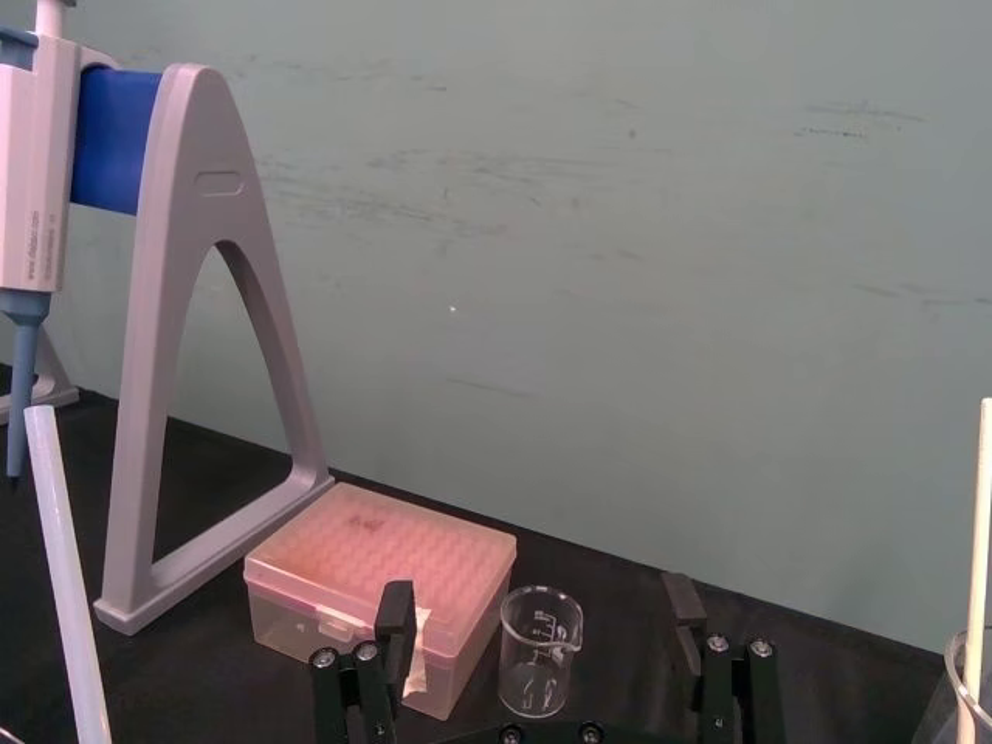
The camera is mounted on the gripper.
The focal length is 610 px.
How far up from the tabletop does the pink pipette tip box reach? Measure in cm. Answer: 5.2
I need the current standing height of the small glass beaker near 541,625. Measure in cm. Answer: 4.6
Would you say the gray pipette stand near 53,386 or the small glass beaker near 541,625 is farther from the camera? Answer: gray pipette stand
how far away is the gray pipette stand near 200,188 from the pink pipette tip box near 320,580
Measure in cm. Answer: 19.4
